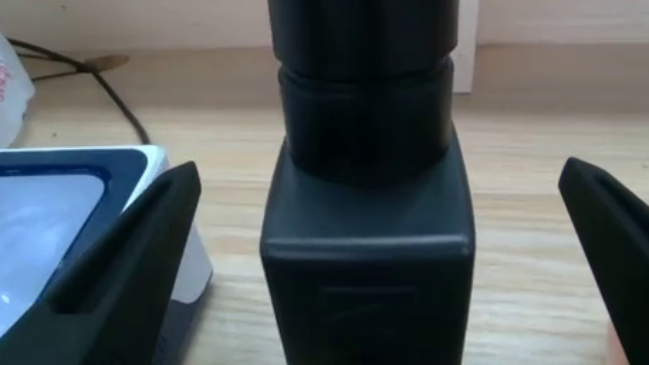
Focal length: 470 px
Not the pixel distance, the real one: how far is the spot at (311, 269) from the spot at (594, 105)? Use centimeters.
28.8
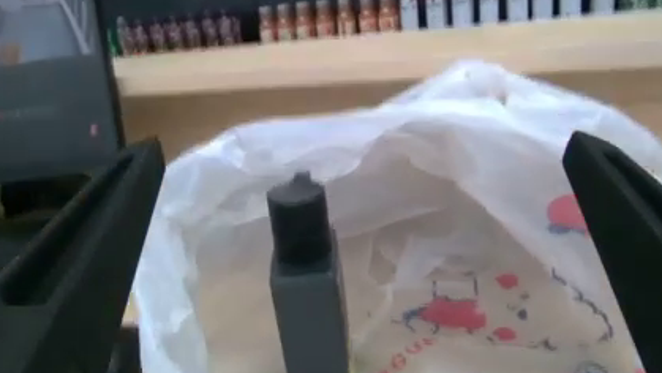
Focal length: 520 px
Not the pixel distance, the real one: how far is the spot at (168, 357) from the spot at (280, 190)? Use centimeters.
9.8
